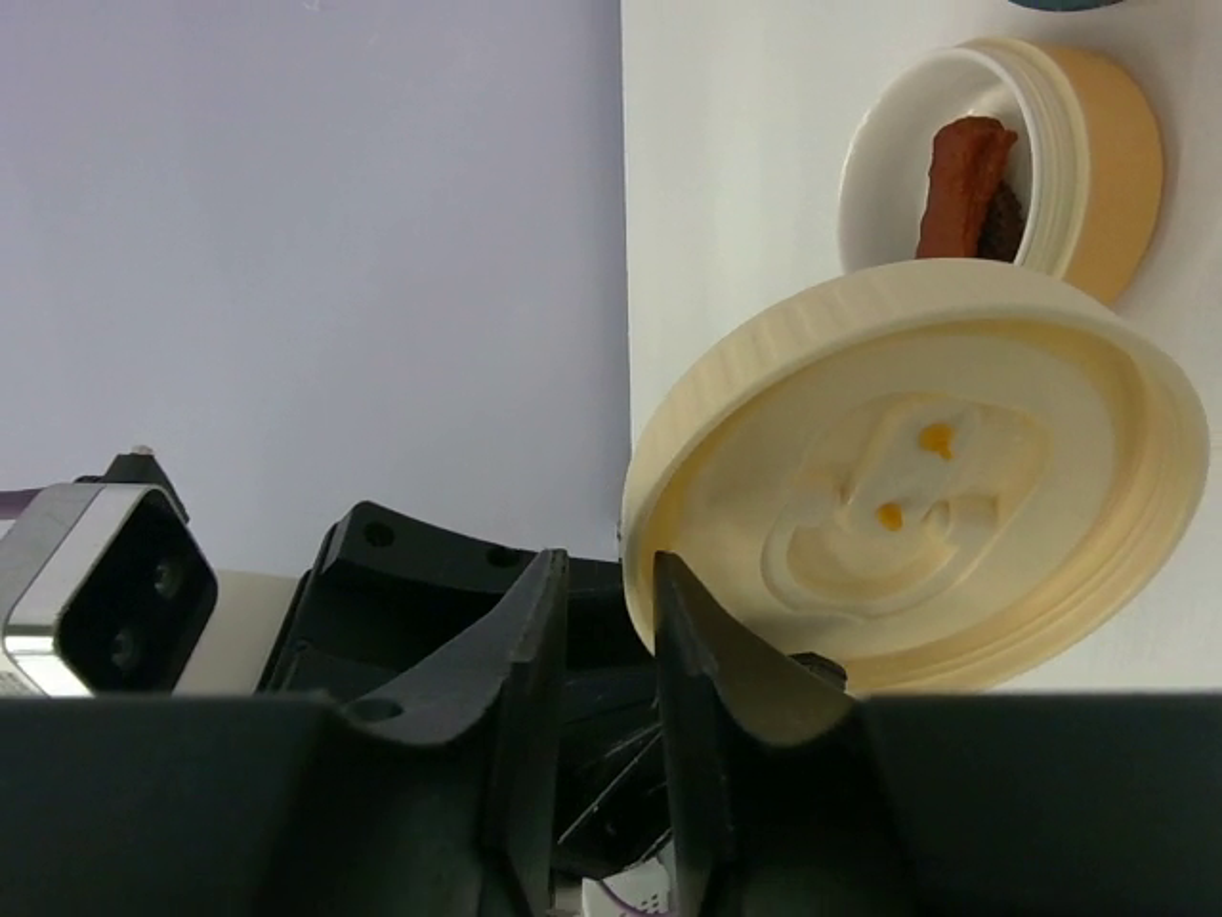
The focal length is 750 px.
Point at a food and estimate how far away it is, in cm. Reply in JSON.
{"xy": [974, 144], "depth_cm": 27.3}
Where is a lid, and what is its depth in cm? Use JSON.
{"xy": [930, 467], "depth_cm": 15.4}
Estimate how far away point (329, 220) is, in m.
0.704
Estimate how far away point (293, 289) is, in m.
0.710
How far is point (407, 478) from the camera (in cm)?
79.2
